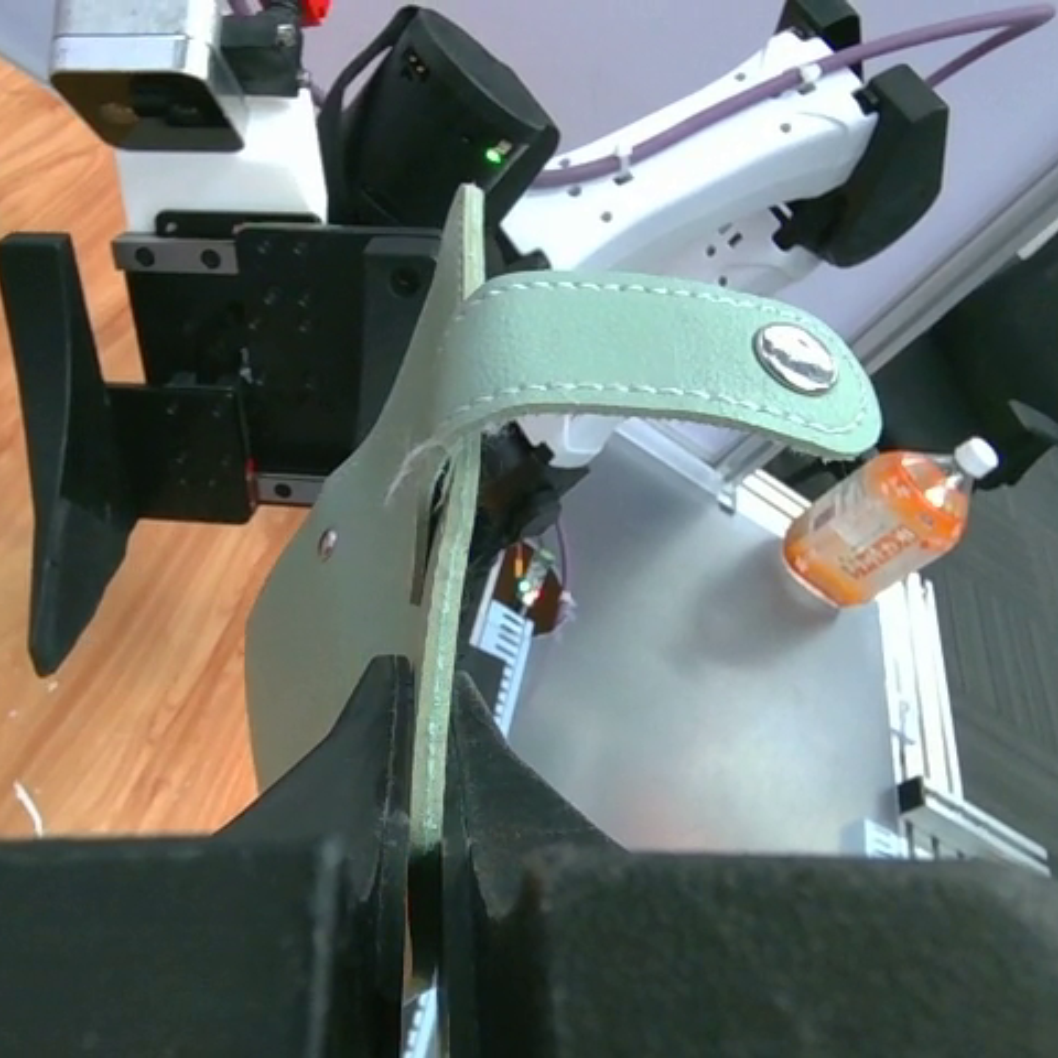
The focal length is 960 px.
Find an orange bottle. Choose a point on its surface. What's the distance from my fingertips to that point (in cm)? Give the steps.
Where the fingertips would meet: at (416, 657), depth ≈ 14.9 cm
Orange bottle: at (880, 527), depth ≈ 86.4 cm
Forward = object depth − fingertip depth = 86.4 − 14.9 = 71.5 cm
Right of the fingertips ≈ 42.0 cm
Down from the fingertips ≈ -2.8 cm
Distance = √(forward² + right² + down²) = √(71.5² + 42.0² + (-2.8)²) = 83.0 cm
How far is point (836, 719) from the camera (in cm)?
85.7
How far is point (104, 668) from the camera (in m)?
0.554
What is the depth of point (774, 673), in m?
0.850
